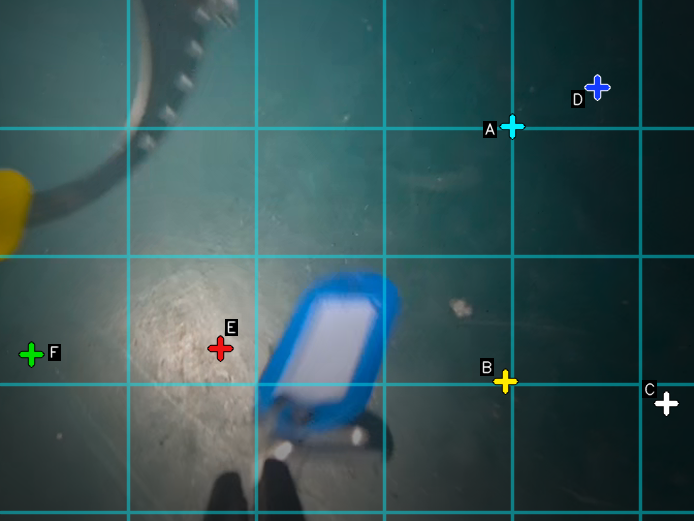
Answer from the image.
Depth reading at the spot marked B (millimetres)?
About 243 mm from the camera.
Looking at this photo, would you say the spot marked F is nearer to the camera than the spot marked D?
nope
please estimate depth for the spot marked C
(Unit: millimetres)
The depth is 230 mm.
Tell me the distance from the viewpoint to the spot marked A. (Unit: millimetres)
It's about 247 mm away.
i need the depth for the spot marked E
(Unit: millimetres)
About 273 mm from the camera.
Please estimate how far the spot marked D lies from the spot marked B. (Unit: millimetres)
roughly 94 mm
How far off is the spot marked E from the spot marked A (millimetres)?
Close to 131 mm.
